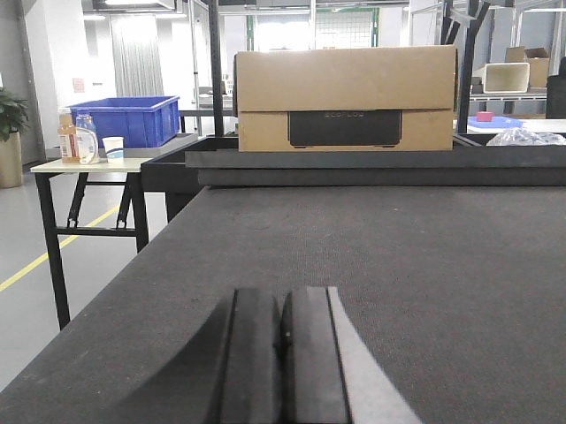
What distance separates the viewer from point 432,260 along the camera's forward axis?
560mm

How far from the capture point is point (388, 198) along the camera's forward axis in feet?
2.753

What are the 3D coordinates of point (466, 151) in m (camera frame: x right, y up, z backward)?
(0.411, 0.089, -0.924)

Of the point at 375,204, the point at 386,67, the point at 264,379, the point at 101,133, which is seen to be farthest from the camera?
the point at 101,133

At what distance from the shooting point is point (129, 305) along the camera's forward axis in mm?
477

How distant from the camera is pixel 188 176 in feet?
3.608

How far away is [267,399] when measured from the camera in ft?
0.248

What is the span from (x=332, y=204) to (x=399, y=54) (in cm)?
36.8

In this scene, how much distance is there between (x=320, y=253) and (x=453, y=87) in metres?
0.581

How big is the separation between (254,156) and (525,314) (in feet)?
2.073

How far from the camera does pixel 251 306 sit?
0.102m

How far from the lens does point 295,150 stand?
97.5 cm

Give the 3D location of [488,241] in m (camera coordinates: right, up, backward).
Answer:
(0.305, -0.067, -0.615)

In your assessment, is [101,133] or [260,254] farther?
[101,133]

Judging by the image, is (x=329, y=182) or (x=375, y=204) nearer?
(x=375, y=204)

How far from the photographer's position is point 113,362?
1.251ft

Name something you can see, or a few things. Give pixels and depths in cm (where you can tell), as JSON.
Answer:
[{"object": "folding table", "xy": [89, 169]}, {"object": "paper cup", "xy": [113, 147], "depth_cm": 145.9}, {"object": "cardboard box", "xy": [345, 98], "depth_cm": 94.7}, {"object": "bottle", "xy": [70, 140], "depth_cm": 153.7}, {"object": "blue bin", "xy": [128, 119], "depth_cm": 153.7}]

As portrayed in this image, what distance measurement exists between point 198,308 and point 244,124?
586mm
